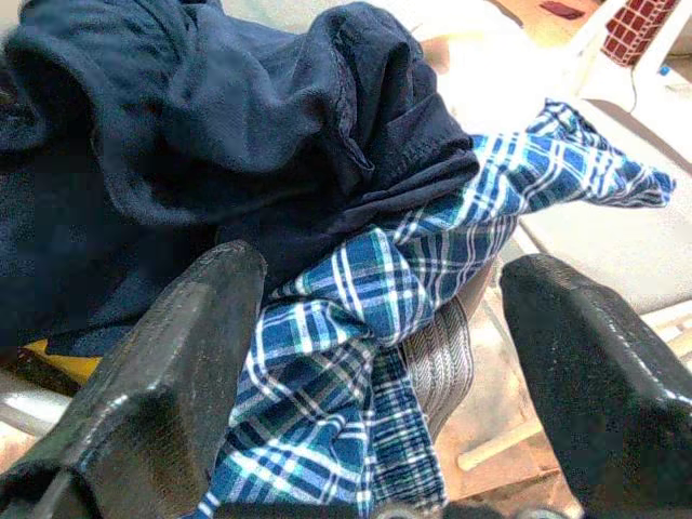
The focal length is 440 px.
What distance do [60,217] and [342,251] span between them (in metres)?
0.098

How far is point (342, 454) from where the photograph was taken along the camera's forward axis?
0.158m

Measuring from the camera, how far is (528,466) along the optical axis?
0.784m

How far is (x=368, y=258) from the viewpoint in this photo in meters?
0.152

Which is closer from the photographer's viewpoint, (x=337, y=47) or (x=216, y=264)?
(x=216, y=264)

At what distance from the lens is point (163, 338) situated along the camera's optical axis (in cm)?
6.3

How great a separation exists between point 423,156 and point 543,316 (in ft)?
0.275

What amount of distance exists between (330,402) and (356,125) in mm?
100

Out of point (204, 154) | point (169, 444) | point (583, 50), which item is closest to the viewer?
point (169, 444)

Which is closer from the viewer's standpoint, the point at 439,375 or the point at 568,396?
the point at 568,396

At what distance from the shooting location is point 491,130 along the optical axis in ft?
0.557

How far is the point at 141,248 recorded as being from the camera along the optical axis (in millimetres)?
165

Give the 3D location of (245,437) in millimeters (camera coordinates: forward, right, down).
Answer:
(150, -35, 63)

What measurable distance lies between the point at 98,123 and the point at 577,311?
0.130 metres

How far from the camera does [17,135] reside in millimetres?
132

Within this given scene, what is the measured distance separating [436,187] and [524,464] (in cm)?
80.9

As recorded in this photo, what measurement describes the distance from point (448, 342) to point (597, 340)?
138 mm

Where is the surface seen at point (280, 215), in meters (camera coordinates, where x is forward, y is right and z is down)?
(0.156, -0.024, -0.014)

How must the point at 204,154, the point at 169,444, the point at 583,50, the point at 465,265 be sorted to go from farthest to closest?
the point at 583,50 → the point at 465,265 → the point at 204,154 → the point at 169,444

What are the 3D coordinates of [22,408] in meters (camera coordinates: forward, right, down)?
(0.175, -0.132, 0.062)

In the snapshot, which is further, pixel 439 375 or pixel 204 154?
pixel 439 375

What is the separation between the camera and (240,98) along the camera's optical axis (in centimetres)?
13.8

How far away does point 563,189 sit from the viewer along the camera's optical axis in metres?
0.168
